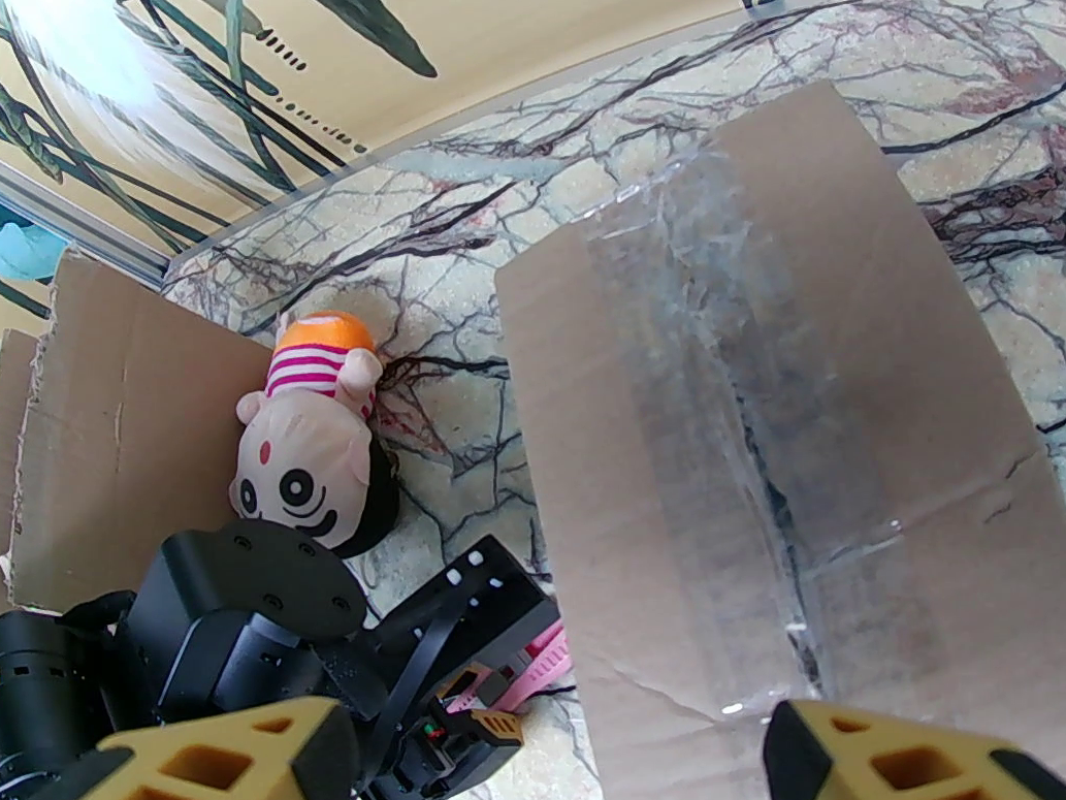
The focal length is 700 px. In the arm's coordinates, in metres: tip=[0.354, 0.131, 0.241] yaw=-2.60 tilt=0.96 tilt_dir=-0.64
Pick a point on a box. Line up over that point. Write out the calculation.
Box: at (793, 473)
Where the gripper would land: (724, 641)
Offset right in the picture ~ 0.019 m
Offset up in the picture ~ 0.040 m
Picture right, in the arm's axes = (cos(yaw), sin(yaw)) = (cos(-2.60), sin(-2.60)) = (-0.857, -0.516)
Picture up, in the arm's axes = (-sin(yaw), cos(yaw)) = (0.516, -0.857)
Move = offset right * picture right + offset up * picture up = 0.019 * (-0.857, -0.516) + 0.040 * (0.516, -0.857) = (0.004, -0.044) m
New position = tip + move = (0.354, 0.131) + (0.004, -0.044) = (0.358, 0.087) m
Distance to move = sqrt(0.004**2 + (-0.044)**2) = 0.044 m
Lined up already (within 0.02 m)? 0.044 >= 0.02, so no
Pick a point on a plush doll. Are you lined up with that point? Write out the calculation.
Plush doll: at (312, 466)
Where the gripper would land: (724, 641)
Offset right in the picture ~ -0.259 m
Offset up in the picture ~ 0.082 m
Picture right, in the arm's axes = (cos(yaw), sin(yaw)) = (cos(-2.60), sin(-2.60)) = (-0.857, -0.516)
Picture up, in the arm's axes = (-sin(yaw), cos(yaw)) = (0.516, -0.857)
Move = offset right * picture right + offset up * picture up = -0.259 * (-0.857, -0.516) + 0.082 * (0.516, -0.857) = (0.264, 0.063) m
New position = tip + move = (0.354, 0.131) + (0.264, 0.063) = (0.618, 0.194) m
Distance to move = sqrt(0.264**2 + 0.063**2) = 0.271 m
Lined up (within 0.02 m)? 0.271 >= 0.02, so no
